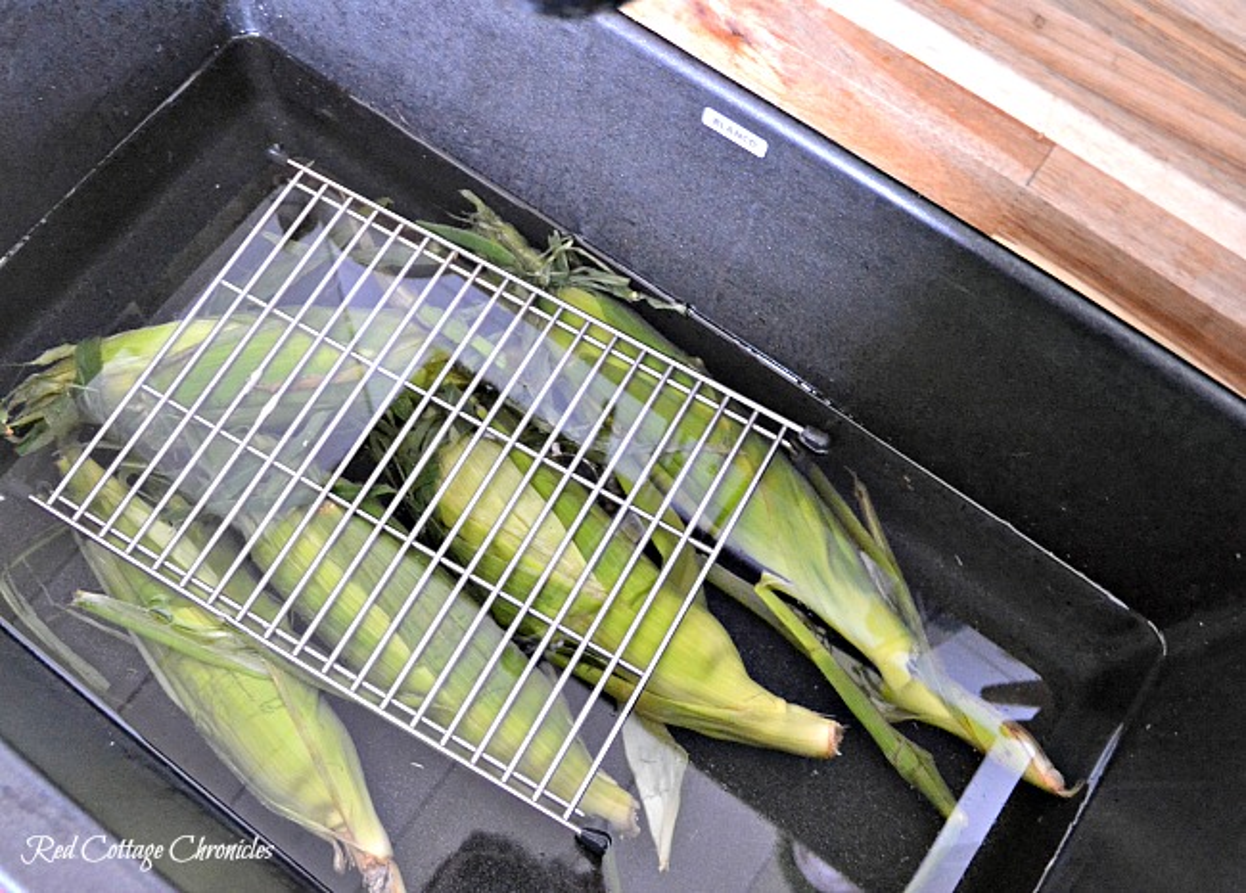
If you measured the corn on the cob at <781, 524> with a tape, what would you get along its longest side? 34.7 centimeters
